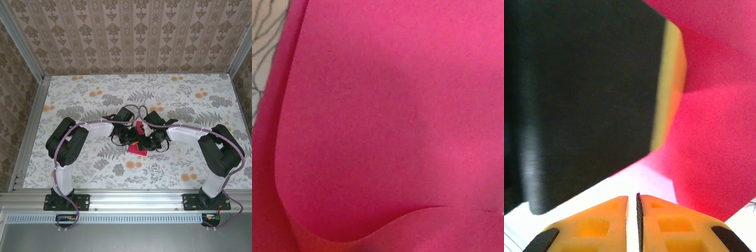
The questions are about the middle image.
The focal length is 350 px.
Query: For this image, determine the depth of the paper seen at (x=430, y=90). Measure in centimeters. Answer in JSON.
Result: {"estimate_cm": 8.1}
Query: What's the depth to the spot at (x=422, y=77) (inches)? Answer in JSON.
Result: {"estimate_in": 3.1}
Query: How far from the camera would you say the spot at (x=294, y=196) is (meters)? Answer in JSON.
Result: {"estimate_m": 0.069}
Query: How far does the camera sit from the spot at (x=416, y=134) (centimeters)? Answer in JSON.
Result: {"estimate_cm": 8.4}
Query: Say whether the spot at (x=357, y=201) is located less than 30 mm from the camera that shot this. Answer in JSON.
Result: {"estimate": false}
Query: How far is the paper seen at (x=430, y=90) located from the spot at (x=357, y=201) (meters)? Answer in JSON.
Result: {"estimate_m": 0.031}
